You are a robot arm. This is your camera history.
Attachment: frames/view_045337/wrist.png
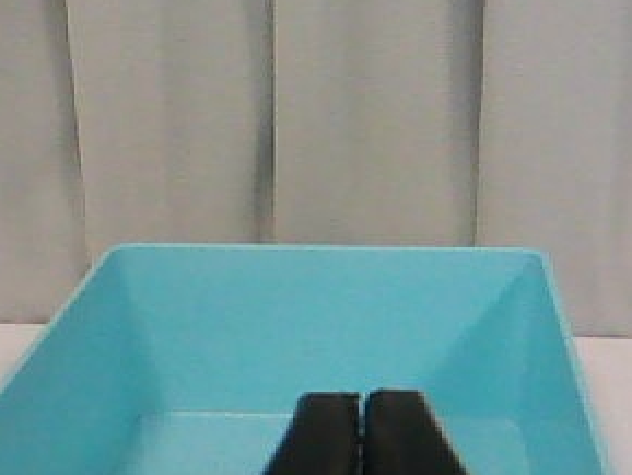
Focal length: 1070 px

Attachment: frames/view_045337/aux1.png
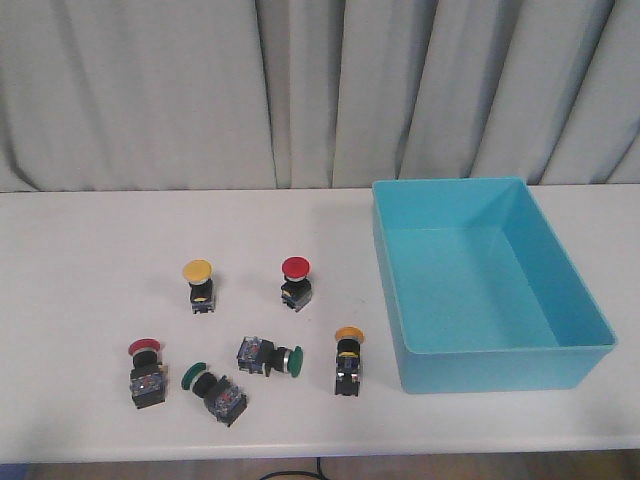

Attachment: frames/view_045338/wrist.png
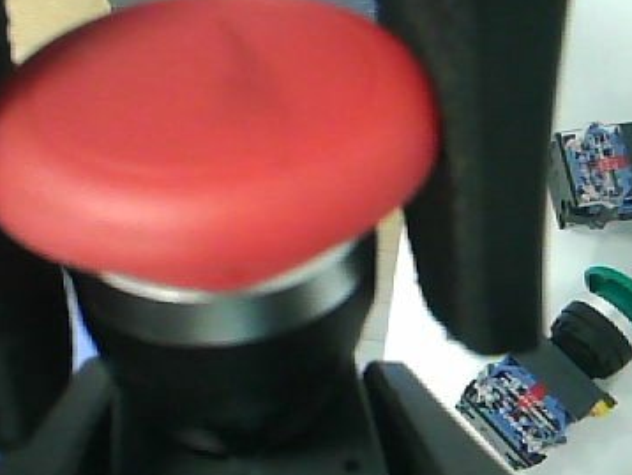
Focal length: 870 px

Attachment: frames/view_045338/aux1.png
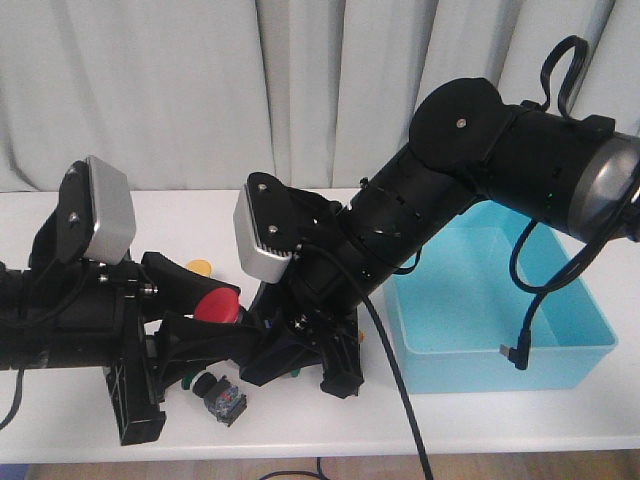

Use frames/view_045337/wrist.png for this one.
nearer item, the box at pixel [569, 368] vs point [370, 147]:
The box at pixel [569, 368]
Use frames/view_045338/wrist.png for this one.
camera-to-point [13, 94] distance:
7.5 cm
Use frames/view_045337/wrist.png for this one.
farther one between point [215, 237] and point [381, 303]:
Point [215, 237]
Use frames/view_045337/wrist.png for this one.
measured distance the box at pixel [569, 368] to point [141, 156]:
32.2 cm
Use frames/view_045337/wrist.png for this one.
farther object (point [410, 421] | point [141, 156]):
Point [141, 156]
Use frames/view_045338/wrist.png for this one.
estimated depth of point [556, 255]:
38.9 cm
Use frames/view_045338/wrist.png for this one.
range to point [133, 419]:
9.3 cm
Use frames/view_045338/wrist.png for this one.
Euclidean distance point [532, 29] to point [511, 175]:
1.3 cm
